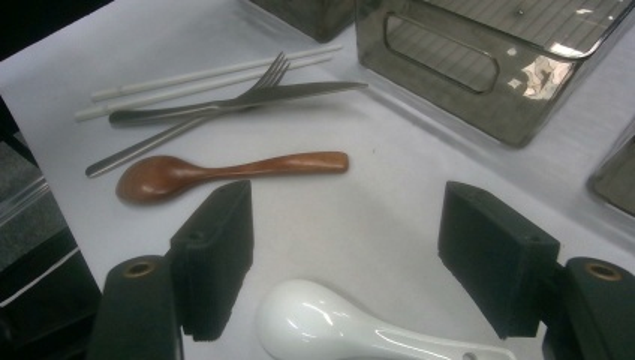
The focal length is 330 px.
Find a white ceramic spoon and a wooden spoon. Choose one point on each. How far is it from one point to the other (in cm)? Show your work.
White ceramic spoon: at (313, 327), depth: about 17.5 cm
Wooden spoon: at (162, 176), depth: about 23.9 cm
Difference across the image: about 13.9 cm
Depth difference = 23.9 - 17.5 = 6.4 cm
Total distance = sqrt(difference across the image^2 + depth difference^2) = sqrt(13.9^2 + 6.4^2) = 15.3 cm
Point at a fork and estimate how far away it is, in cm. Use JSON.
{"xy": [102, 167], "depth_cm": 26.9}
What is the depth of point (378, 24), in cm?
23.3
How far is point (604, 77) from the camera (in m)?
0.238
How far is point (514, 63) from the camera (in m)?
0.175
